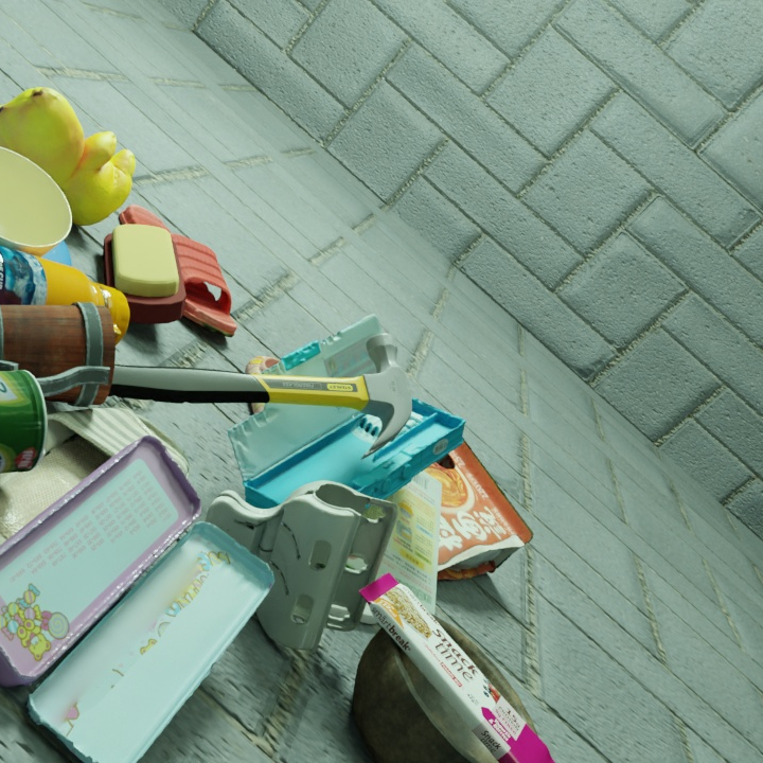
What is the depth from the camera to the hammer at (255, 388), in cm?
86.1
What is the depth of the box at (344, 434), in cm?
93.6
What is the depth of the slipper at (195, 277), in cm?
119.5
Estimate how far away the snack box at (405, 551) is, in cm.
97.8
